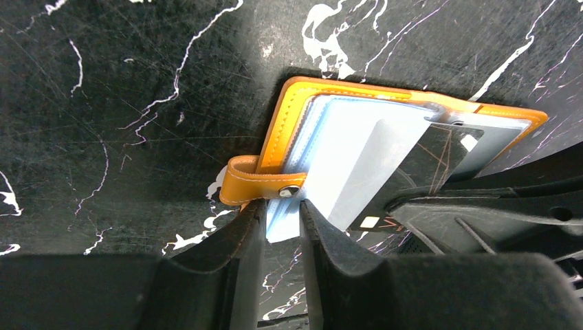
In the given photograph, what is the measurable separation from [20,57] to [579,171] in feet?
0.791

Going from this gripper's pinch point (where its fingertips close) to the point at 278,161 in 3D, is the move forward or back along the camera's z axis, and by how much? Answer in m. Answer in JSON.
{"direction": "back", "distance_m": 0.020}

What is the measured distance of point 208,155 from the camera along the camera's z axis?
0.391ft

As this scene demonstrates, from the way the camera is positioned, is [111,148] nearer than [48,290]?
No

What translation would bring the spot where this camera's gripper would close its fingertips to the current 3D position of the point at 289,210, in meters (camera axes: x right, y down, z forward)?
(0.004, 0.005, 0.007)

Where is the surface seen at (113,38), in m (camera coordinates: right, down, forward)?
(-0.046, -0.034, 0.078)

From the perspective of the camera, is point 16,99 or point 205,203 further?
point 205,203

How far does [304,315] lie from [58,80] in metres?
0.358

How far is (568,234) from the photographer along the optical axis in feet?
0.520

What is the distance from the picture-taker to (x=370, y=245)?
9.85 inches

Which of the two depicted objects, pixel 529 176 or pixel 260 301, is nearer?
pixel 529 176

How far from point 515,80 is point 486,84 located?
20 millimetres

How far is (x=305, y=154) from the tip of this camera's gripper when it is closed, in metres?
0.033

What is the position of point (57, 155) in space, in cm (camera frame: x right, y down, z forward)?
(-7.6, -0.4, 9.8)

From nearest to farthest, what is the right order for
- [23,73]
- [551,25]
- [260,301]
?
[23,73]
[551,25]
[260,301]

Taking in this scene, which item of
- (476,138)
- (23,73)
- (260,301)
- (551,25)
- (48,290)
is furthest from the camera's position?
(260,301)

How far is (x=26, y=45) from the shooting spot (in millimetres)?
73

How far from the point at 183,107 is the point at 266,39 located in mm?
35

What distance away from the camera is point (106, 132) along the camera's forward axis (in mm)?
97

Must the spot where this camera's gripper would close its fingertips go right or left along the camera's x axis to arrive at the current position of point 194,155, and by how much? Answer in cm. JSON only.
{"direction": "left", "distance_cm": 3.3}

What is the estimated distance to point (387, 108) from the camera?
4.88 inches

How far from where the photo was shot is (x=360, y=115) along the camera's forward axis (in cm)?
12.2

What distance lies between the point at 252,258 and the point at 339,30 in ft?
0.264

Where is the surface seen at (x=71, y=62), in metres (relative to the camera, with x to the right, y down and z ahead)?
(-0.058, -0.028, 0.079)

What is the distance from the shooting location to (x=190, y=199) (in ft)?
0.444

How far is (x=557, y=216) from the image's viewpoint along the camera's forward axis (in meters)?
0.148

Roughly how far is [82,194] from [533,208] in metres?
0.209
